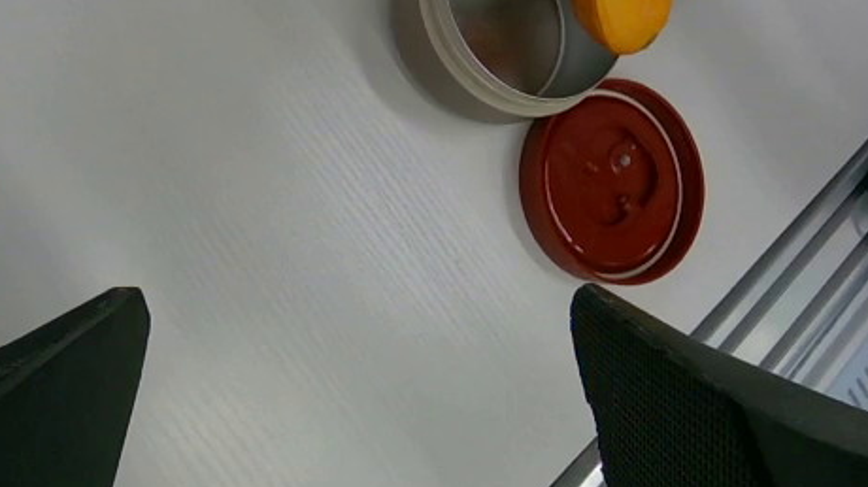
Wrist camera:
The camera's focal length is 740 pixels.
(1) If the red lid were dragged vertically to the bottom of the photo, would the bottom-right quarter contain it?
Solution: yes
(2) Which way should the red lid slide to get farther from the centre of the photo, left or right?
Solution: right
